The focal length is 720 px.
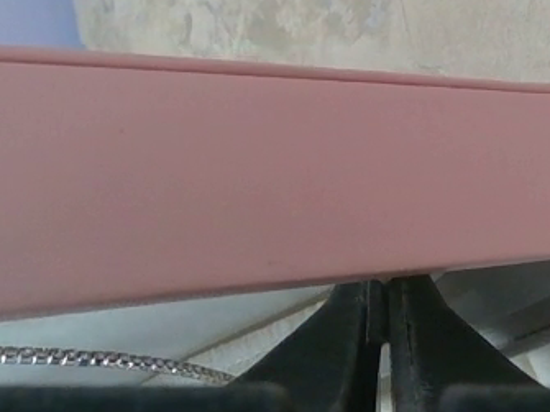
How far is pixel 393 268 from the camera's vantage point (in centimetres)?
9.2

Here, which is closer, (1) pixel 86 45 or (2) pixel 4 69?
(2) pixel 4 69

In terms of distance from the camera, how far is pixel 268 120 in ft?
0.308

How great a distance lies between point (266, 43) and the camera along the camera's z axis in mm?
349

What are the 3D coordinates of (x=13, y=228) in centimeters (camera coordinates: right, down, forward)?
(-2.7, 0.2, 7.9)

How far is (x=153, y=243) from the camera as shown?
0.083m

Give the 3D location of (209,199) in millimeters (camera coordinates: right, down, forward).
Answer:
(-7, -1, 87)

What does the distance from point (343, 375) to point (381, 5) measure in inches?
8.40

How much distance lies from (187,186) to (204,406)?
0.177 feet

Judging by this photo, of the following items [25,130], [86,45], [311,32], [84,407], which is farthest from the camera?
[86,45]

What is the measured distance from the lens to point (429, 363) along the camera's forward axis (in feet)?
0.275

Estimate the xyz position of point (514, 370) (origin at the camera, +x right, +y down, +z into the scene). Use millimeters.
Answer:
(28, 19, 80)

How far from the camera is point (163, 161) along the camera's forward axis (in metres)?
0.087

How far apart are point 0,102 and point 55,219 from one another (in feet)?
0.048

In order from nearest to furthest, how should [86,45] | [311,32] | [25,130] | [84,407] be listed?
[84,407] → [25,130] → [311,32] → [86,45]

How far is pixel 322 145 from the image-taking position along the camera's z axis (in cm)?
9.5

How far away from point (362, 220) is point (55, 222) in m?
0.037

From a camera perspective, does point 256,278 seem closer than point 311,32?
Yes

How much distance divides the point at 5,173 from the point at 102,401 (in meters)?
0.051

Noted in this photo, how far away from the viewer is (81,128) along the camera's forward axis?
85mm

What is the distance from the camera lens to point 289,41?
1.087ft
